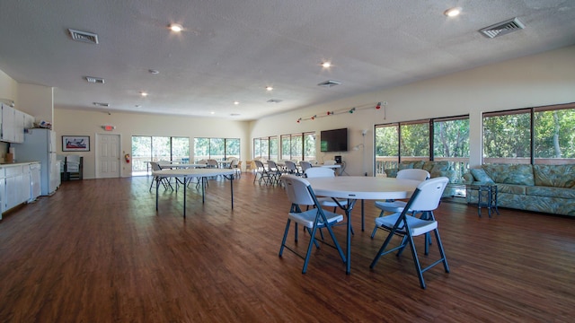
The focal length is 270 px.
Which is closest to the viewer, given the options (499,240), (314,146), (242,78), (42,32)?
(499,240)

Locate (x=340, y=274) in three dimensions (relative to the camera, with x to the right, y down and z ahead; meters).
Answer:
(0.45, 0.95, 2.26)

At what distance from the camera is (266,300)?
1.89 m

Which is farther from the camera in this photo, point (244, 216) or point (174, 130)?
point (174, 130)

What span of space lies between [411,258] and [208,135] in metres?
12.4

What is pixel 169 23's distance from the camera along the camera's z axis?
3.69 metres

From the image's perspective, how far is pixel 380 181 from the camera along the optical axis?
9.76ft

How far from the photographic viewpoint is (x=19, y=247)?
2.94m

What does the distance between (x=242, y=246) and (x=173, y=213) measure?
7.21 ft

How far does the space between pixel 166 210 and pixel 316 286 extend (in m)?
3.64

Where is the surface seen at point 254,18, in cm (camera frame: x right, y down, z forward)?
(-43, -189, 356)

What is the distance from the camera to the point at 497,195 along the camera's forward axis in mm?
4957

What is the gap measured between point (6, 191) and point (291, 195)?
4.99 meters

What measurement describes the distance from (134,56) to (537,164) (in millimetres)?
7703

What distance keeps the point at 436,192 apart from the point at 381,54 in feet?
11.6

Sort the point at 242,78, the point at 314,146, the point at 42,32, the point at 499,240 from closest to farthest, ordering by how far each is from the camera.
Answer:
the point at 499,240 → the point at 42,32 → the point at 242,78 → the point at 314,146

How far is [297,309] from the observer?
1780 mm

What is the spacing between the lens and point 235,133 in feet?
47.4

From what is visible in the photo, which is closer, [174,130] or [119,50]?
[119,50]

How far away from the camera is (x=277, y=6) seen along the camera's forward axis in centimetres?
327

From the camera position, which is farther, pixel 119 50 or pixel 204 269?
pixel 119 50

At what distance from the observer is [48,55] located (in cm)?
484

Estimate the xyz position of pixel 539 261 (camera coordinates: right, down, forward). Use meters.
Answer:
(2.39, 0.95, 2.56)
